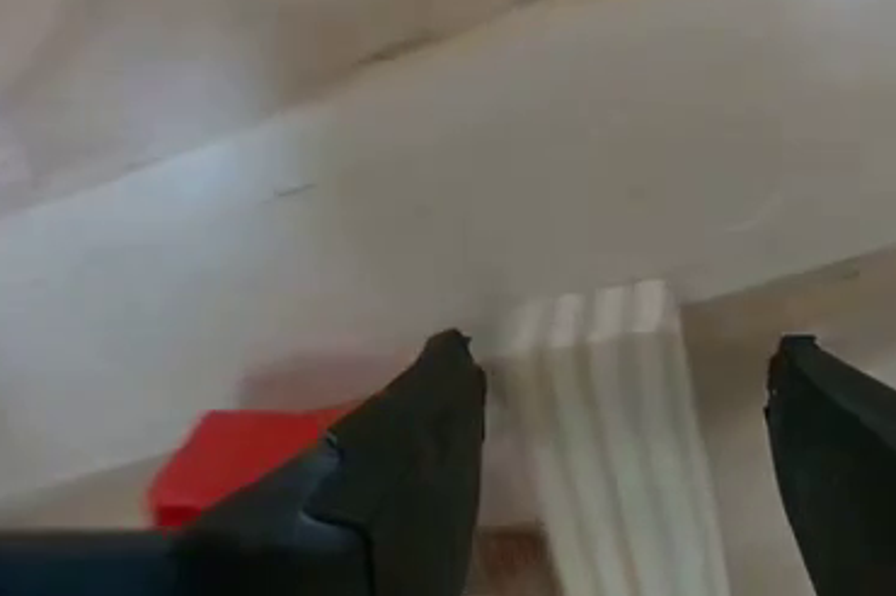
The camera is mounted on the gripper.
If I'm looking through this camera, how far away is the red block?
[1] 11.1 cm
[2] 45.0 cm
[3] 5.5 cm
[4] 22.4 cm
[1] 11.1 cm
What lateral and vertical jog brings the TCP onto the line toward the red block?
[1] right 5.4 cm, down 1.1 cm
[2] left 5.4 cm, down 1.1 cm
[2] left 5.4 cm, down 1.1 cm
